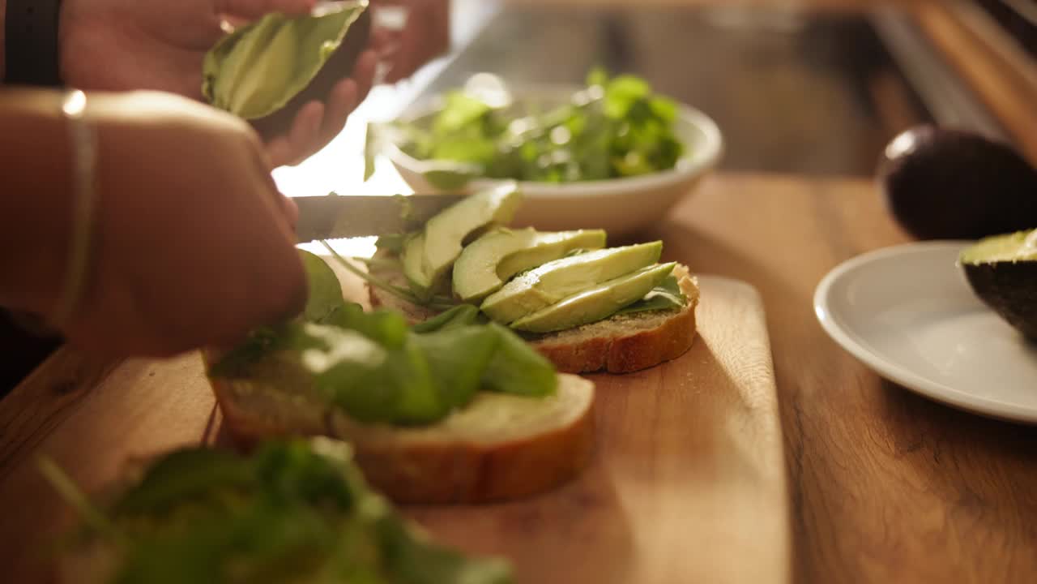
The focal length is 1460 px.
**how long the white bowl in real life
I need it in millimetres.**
153mm, roughly.

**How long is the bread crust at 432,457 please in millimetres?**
My estimate is 121mm.

